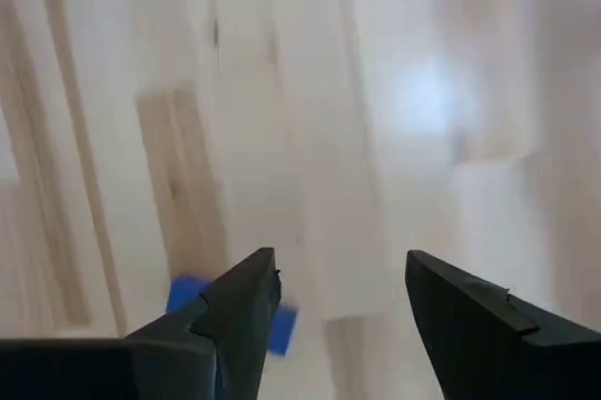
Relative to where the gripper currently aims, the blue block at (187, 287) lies 3.2 inches left and 2.6 inches down.
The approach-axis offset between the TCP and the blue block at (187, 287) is 3.4 inches.
